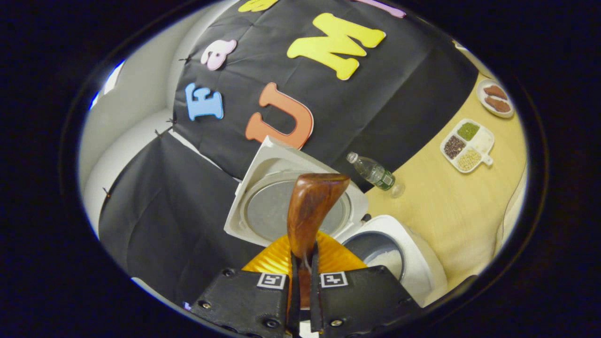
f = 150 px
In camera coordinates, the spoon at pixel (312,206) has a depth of 8.3 centimetres.
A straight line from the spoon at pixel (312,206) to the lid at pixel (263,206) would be 18.8 centimetres long.
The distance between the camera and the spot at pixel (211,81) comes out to 53.5 centimetres.
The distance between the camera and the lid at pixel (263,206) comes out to 25.0 centimetres.
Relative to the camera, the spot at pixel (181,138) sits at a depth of 77.9 centimetres.
